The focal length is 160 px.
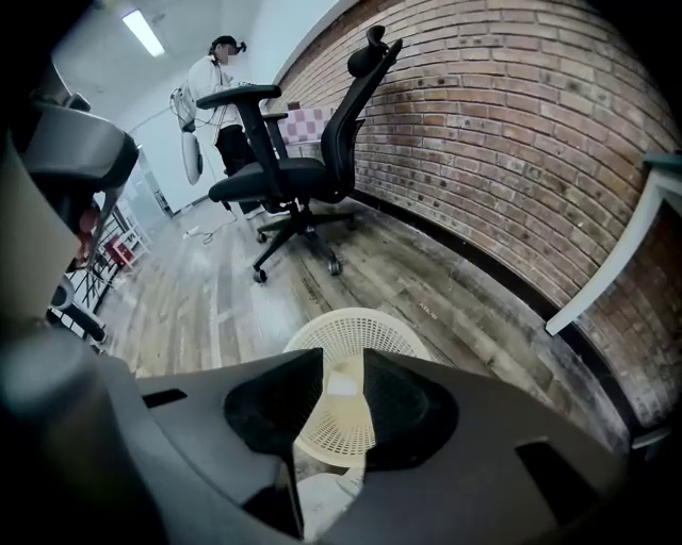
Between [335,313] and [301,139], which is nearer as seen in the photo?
[335,313]

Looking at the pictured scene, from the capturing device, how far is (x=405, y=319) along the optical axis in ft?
1.801

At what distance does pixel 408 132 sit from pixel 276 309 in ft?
3.536

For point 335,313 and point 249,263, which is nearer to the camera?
point 335,313

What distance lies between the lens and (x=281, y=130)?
0.828 metres

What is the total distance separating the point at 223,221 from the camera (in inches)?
58.95

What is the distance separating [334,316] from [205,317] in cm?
75.4

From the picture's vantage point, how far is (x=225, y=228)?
1.356 m

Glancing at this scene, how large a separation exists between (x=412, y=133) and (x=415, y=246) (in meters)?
0.598

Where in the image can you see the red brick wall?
(502, 150)

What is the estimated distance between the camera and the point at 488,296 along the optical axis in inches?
21.55

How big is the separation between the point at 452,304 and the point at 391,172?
0.825m

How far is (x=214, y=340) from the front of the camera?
0.557m

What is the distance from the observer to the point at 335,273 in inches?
28.83

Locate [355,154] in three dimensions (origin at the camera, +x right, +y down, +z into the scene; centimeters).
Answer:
(10.6, -87.7, 107.3)

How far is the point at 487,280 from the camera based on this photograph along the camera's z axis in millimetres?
601

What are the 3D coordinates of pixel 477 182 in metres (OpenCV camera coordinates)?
(0.572, -0.366, 0.504)

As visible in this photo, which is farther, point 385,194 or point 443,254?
point 385,194
